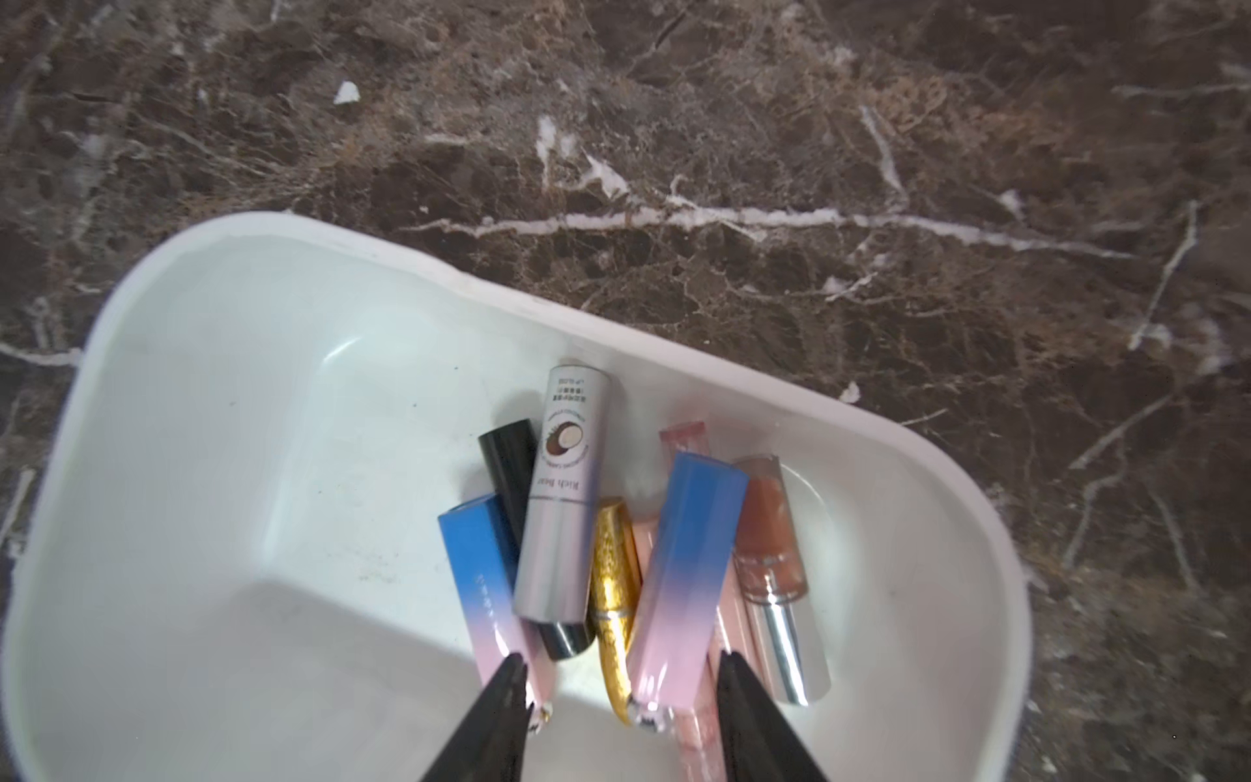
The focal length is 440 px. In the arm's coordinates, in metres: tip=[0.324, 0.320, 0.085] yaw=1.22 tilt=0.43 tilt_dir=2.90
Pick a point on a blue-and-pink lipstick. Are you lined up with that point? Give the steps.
Blue-and-pink lipstick: pixel (683, 569)
Going straight down, the gripper lands at: (633, 538)
Error right in the image ≈ 0.016 m
Error up in the image ≈ -0.002 m
Image right, in the arm's axes = (cos(yaw), sin(yaw)) = (cos(1.22), sin(1.22)) = (0.344, 0.939)
Image up, in the arm's axes = (-sin(yaw), cos(yaw)) = (-0.939, 0.344)
Move = error right × image right + error up × image up = 0.016 × (0.344, 0.939) + (-0.002) × (-0.939, 0.344) = (0.007, 0.014) m
Target = tip + move = (0.324, 0.320) + (0.007, 0.014) = (0.331, 0.334) m
Distance to move = √(0.007² + 0.014²) = 0.016 m
Lined up (within 0.02 m)? 0.016 < 0.02, so yes
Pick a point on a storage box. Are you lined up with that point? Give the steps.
Storage box: pixel (271, 226)
Going straight down, the gripper lands at: (633, 538)
Error right in the image ≈ -0.091 m
Error up in the image ≈ 0.088 m
Image right, in the arm's axes = (cos(yaw), sin(yaw)) = (cos(1.22), sin(1.22)) = (0.344, 0.939)
Image up, in the arm's axes = (-sin(yaw), cos(yaw)) = (-0.939, 0.344)
Move = error right × image right + error up × image up = -0.091 × (0.344, 0.939) + 0.088 × (-0.939, 0.344) = (-0.114, -0.055) m
Target = tip + move = (0.324, 0.320) + (-0.114, -0.055) = (0.210, 0.265) m
Distance to move = √((-0.114)² + (-0.055)²) = 0.127 m
Lined up (within 0.02 m)? 0.127 ≥ 0.02, so no
